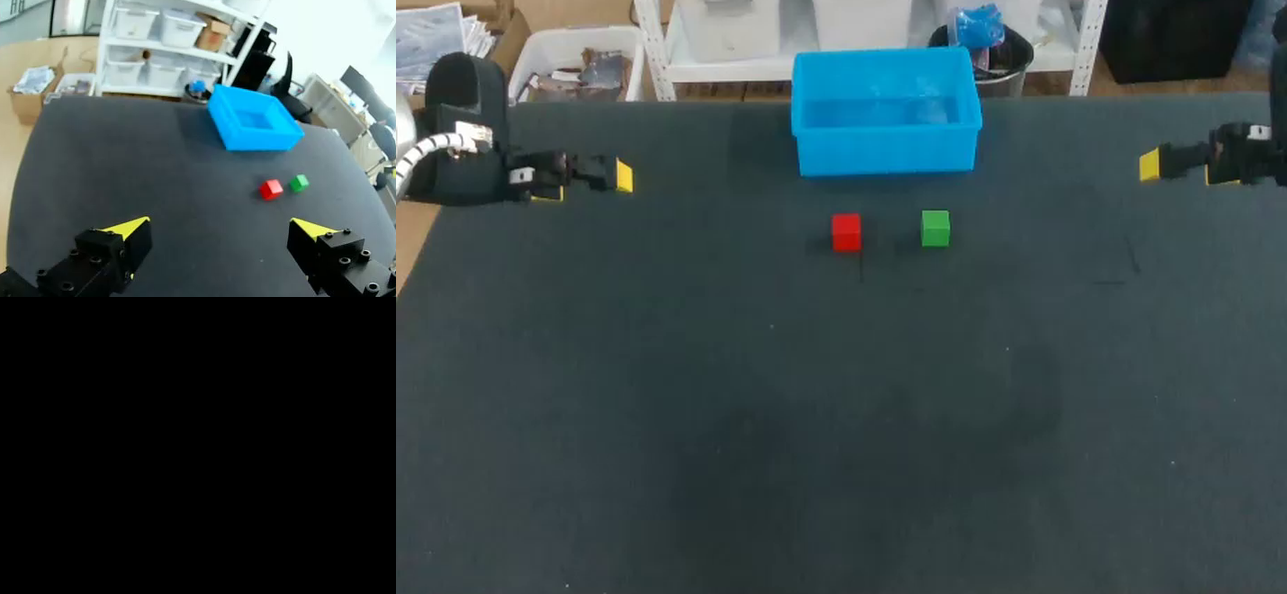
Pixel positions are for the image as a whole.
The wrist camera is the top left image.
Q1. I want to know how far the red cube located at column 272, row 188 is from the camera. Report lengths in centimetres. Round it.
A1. 35cm

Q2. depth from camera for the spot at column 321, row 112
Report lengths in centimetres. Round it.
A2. 280cm

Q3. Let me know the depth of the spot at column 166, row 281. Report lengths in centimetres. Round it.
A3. 21cm

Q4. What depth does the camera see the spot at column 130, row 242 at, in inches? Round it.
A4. 3in

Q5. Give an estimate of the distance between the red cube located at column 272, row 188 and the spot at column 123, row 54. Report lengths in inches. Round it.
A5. 60in

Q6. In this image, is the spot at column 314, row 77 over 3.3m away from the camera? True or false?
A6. False

